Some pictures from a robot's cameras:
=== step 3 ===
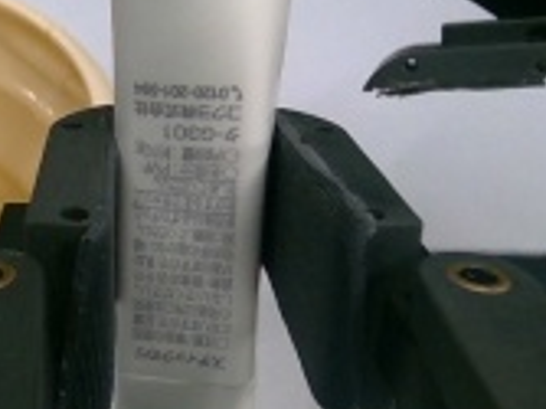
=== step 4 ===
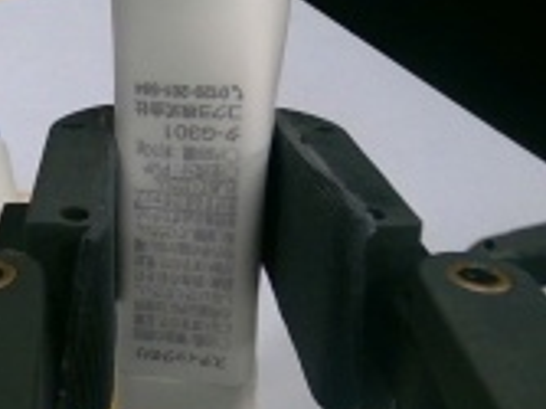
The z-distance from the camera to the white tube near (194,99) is ten centimetres.
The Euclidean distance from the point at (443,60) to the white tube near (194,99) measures seventy-three centimetres.
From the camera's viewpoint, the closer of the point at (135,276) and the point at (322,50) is the point at (135,276).
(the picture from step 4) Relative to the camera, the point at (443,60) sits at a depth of seventy-nine centimetres.
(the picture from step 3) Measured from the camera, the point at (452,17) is forty-six centimetres away.
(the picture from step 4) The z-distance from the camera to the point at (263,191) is ten centimetres.
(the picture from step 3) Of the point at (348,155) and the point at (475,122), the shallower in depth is the point at (348,155).
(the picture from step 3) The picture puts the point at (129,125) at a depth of ten centimetres.
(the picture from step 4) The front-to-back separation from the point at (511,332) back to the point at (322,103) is thirty-eight centimetres.
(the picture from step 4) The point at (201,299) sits ten centimetres from the camera.
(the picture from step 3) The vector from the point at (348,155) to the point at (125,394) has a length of five centimetres.
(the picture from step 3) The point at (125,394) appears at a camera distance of eleven centimetres.
